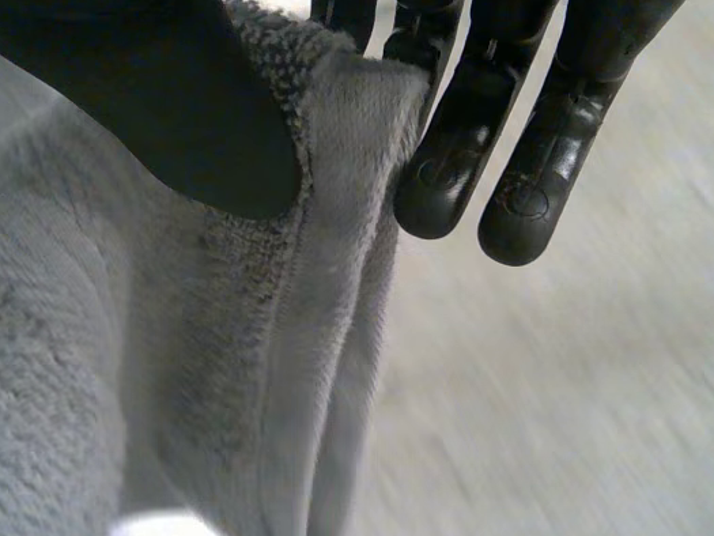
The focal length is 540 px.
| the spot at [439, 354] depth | 21.7 in |
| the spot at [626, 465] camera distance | 20.4 in |
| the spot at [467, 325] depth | 21.7 in |
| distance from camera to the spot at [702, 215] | 21.0 in |
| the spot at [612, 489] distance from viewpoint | 20.3 in |
